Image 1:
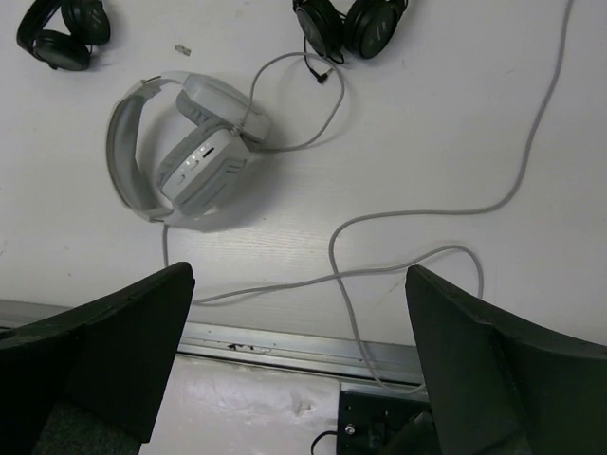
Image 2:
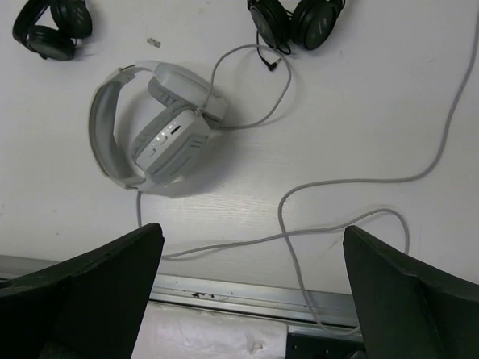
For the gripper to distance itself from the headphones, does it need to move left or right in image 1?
right
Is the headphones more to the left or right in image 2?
left
